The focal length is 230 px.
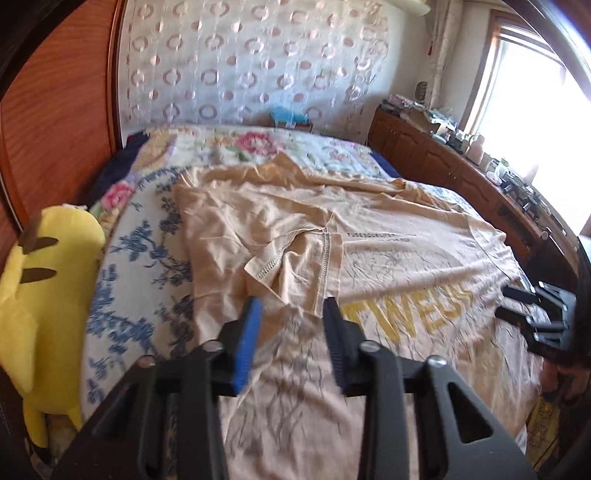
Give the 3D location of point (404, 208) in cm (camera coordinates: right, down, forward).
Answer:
(16.6, -5.5, 31.1)

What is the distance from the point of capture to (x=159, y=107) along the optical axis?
1.395m

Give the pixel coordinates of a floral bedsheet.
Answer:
(148,259)

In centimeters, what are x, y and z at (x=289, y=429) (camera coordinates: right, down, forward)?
(-0.3, 11.2, 10.5)

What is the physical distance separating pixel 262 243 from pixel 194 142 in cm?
99.4

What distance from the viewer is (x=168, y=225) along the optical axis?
0.204 meters

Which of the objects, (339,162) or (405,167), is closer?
(339,162)

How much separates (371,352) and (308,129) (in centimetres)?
189.0

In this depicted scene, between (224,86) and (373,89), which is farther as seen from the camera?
(373,89)

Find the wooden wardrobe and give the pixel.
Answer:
(55, 111)

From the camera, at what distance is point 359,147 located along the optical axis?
1374 mm

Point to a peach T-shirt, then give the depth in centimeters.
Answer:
[388,259], 23.2 centimeters

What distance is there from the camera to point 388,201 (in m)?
0.306

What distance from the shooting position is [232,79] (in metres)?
1.424

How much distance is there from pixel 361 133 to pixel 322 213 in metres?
2.177

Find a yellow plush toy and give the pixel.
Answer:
(41,295)

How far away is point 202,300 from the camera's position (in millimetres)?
147

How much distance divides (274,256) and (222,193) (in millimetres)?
99

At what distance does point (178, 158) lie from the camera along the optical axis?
78.2 centimetres

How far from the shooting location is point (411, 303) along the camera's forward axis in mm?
194

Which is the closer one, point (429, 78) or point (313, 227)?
point (313, 227)
